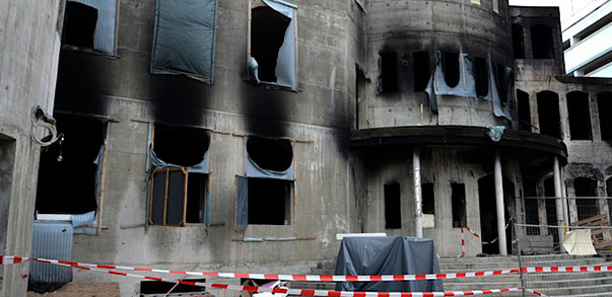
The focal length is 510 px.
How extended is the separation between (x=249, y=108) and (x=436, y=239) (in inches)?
351

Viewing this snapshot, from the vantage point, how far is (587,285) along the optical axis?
50.0 feet

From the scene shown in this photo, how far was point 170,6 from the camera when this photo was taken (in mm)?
15911

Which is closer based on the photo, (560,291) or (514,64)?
(560,291)

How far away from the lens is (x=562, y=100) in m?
28.2

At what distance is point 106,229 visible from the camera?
14.0 m

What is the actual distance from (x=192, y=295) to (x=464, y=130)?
1104 centimetres

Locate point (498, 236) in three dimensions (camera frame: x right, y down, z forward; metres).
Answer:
(7.20, 3.30, 19.06)

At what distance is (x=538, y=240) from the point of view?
22498 mm

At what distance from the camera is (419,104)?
2133 centimetres

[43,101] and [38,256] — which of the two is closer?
[43,101]

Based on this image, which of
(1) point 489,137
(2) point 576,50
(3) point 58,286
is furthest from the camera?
(2) point 576,50

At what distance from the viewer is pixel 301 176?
57.5 feet

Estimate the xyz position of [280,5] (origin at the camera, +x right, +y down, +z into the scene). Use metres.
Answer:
(-0.90, -5.09, 18.18)

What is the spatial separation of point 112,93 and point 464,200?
13701 millimetres

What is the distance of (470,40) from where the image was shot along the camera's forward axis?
22.1m

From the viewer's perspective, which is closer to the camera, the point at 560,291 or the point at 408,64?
the point at 560,291

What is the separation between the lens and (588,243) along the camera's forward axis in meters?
17.5

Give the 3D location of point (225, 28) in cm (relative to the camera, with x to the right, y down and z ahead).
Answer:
(-268, -399, 1706)

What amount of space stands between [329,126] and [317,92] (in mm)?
1289

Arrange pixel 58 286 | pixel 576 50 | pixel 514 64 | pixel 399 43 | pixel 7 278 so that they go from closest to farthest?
pixel 7 278
pixel 58 286
pixel 399 43
pixel 514 64
pixel 576 50

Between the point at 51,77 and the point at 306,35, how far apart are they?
10.2 metres

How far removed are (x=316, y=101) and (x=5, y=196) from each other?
1191 centimetres
